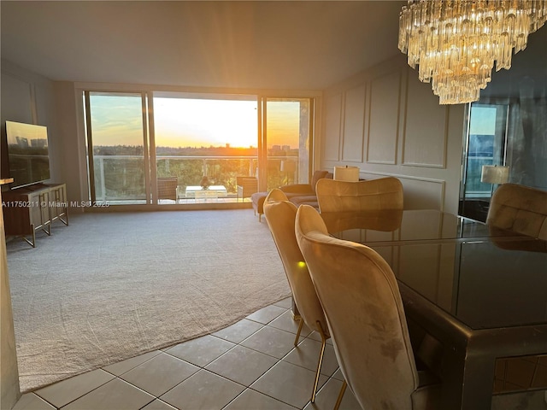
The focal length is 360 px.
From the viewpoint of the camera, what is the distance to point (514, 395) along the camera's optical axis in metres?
1.06

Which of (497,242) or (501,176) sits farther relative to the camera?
(501,176)

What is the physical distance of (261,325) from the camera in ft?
8.14

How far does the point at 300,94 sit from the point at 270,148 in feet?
4.16

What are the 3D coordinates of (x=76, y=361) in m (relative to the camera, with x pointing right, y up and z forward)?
(-1.12, -0.89, 2.05)

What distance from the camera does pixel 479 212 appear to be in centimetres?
364

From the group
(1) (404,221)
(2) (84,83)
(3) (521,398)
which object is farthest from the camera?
(2) (84,83)

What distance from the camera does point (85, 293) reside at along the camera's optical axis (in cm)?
302

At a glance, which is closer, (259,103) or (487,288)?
(487,288)

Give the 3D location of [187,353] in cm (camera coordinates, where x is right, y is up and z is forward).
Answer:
(-51, -88, 214)

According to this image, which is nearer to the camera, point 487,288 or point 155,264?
point 487,288

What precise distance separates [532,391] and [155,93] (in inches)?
296

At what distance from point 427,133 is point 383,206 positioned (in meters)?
2.04

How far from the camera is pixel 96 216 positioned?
21.7 feet

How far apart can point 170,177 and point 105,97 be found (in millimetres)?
1951

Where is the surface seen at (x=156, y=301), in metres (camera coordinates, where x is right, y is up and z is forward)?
(-0.93, -0.77, 2.87)

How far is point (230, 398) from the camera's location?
1741mm

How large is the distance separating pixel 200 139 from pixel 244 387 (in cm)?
707

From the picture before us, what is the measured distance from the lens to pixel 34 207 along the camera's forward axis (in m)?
4.54

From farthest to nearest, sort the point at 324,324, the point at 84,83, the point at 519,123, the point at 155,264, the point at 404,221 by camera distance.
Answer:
the point at 84,83, the point at 155,264, the point at 519,123, the point at 404,221, the point at 324,324

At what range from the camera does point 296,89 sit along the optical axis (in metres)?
7.37

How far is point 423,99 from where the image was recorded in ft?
14.5

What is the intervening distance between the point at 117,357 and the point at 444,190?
3.70 meters
